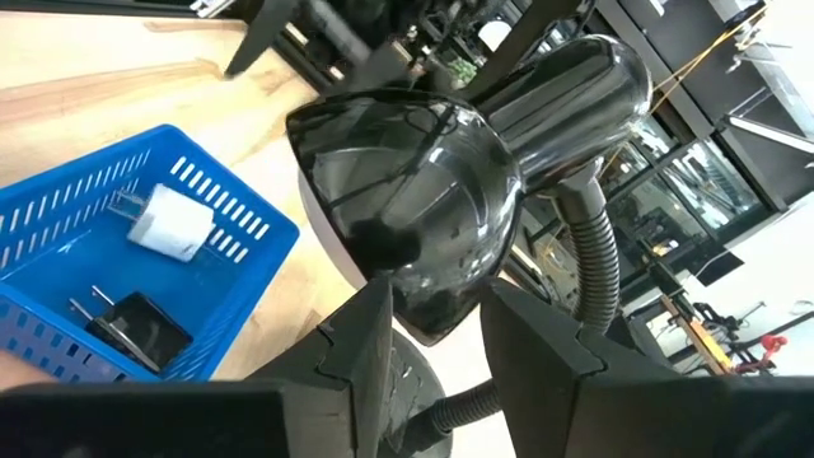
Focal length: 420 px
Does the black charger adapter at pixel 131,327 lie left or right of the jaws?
Left.
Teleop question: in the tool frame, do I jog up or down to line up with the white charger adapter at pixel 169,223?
Down.
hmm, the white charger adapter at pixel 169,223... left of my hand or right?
Left.
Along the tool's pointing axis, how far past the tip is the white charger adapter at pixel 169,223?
14.5cm.
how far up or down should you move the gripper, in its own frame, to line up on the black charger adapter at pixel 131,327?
7.2cm down.
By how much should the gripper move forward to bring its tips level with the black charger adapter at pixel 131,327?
9.0cm.
